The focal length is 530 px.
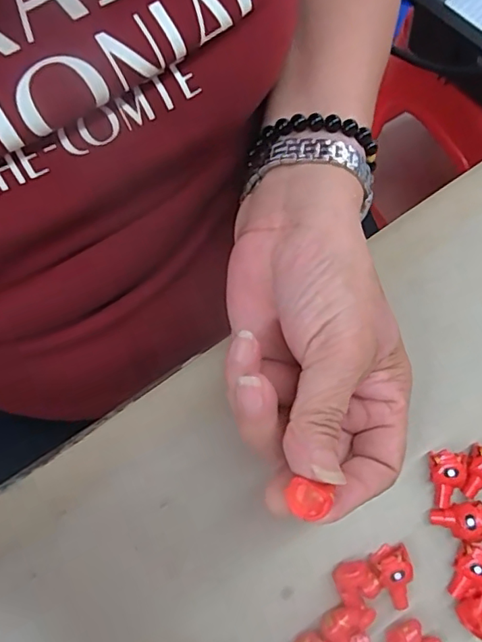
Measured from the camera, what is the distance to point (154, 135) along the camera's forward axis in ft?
0.720

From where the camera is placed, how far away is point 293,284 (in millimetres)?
212

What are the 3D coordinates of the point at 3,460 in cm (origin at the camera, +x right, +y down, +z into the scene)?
(-18.2, 10.8, 43.2)

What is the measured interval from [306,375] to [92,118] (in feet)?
0.419

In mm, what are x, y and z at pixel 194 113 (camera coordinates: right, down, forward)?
(-19, -85, 221)

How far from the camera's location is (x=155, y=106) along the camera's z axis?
0.213 meters

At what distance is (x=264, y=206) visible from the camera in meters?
0.236

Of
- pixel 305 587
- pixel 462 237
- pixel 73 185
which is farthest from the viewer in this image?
pixel 462 237

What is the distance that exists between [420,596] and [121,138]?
0.237 meters

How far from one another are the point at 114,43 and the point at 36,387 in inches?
8.10

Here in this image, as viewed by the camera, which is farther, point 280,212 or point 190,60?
point 280,212

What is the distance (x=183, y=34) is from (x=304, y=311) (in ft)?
0.367

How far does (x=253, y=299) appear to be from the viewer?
0.232 metres

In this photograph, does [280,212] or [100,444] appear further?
[100,444]

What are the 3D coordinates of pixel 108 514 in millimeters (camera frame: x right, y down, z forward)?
(-63, 93, 266)

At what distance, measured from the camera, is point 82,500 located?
0.889ft

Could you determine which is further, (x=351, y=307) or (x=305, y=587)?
(x=305, y=587)

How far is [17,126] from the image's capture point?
0.192 metres

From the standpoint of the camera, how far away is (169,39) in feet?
0.643

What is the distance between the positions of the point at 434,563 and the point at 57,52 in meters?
0.260

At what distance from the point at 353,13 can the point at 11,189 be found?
0.199 metres

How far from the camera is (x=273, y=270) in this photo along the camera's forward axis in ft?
0.734

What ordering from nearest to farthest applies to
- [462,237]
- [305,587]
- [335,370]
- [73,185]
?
1. [335,370]
2. [73,185]
3. [305,587]
4. [462,237]
